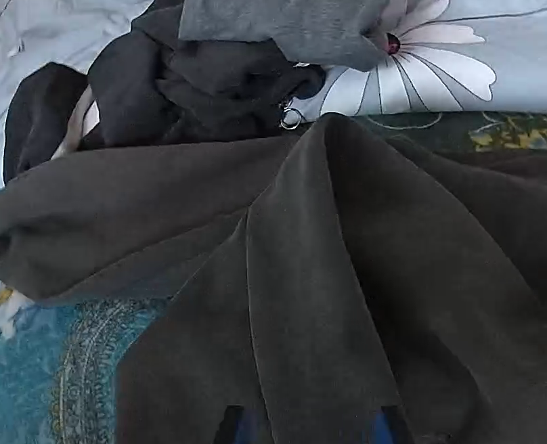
Judging by depth only, is the spot at x=233, y=22 nearer to the viewer than the spot at x=505, y=315? Reply YES or NO.
Answer: NO.
nearer the camera? the spot at x=70, y=188 or the spot at x=531, y=385
Answer: Closer: the spot at x=531, y=385
Could you estimate how far the spot at x=451, y=114 is from the camera, in inches?
Answer: That's 12.3 inches.
